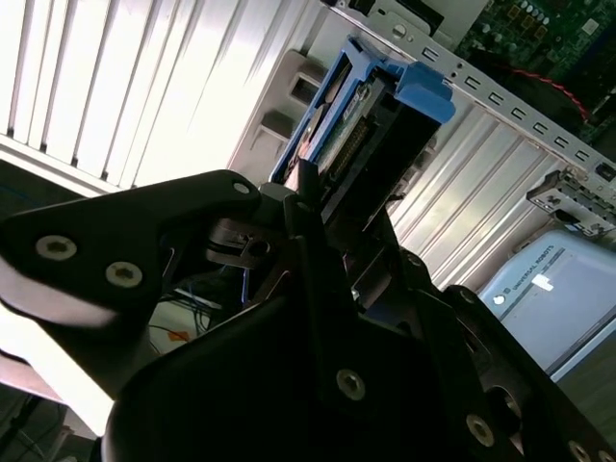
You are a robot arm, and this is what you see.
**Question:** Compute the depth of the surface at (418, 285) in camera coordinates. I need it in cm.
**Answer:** 11.2 cm.

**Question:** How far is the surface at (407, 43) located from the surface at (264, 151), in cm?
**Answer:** 24.5 cm.

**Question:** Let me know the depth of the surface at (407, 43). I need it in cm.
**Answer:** 25.7 cm.

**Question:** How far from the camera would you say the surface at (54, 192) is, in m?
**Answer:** 1.449 m.

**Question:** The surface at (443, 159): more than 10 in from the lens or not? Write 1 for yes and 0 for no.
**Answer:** 1

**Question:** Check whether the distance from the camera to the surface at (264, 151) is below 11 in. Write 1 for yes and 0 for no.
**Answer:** 0

